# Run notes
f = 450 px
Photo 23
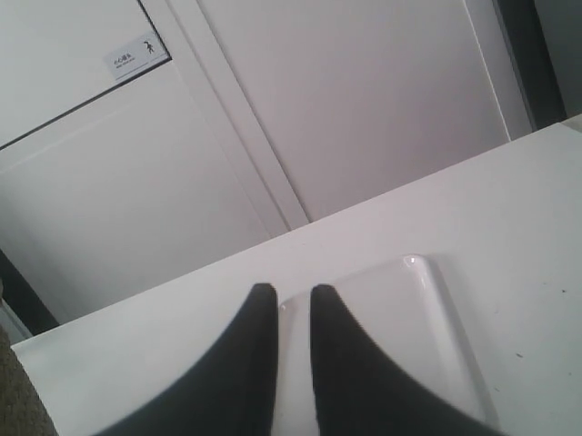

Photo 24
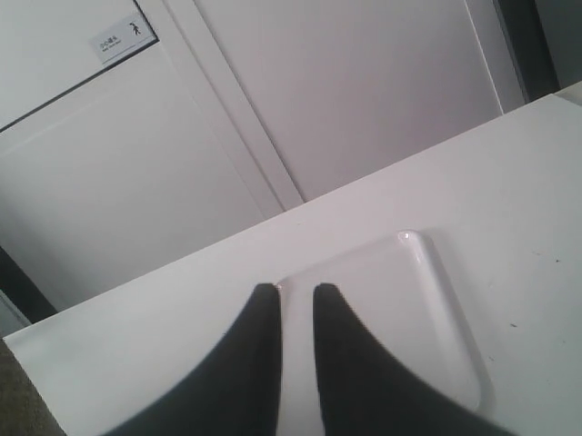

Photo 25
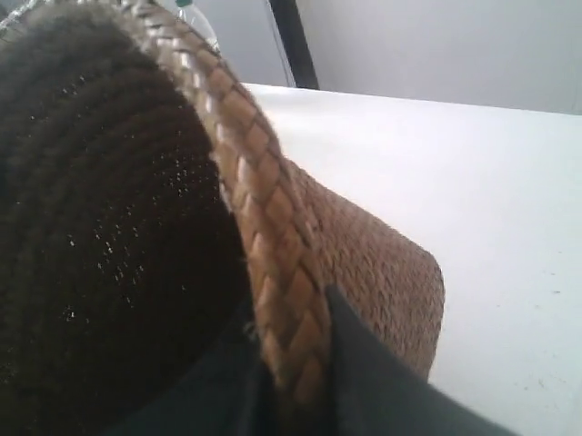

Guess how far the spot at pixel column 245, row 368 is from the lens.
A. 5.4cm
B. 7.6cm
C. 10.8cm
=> B. 7.6cm
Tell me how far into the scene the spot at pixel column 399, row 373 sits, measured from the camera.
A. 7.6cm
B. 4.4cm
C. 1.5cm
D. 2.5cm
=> A. 7.6cm
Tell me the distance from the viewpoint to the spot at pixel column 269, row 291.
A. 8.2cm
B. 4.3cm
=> A. 8.2cm
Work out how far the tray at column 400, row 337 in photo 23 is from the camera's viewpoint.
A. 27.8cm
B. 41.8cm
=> B. 41.8cm
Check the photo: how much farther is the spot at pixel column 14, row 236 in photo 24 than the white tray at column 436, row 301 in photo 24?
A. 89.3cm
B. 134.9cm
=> A. 89.3cm
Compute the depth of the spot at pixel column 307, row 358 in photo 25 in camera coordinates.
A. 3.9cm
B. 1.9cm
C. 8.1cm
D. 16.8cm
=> C. 8.1cm
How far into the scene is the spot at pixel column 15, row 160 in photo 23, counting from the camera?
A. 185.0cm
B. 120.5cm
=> B. 120.5cm
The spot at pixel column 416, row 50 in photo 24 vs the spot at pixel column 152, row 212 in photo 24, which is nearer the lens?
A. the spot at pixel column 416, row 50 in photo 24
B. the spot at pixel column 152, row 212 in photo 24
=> A. the spot at pixel column 416, row 50 in photo 24
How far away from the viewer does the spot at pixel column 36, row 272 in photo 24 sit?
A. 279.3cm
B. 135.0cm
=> B. 135.0cm
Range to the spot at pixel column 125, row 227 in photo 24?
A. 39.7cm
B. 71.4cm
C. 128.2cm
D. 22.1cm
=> C. 128.2cm
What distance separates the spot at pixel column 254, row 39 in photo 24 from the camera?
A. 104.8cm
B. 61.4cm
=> A. 104.8cm
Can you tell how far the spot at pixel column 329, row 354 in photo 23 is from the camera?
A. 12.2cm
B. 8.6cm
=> B. 8.6cm
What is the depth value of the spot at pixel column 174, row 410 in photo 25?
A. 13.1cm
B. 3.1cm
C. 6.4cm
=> C. 6.4cm
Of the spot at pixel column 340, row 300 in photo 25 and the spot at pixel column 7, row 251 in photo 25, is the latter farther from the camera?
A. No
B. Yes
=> B. Yes
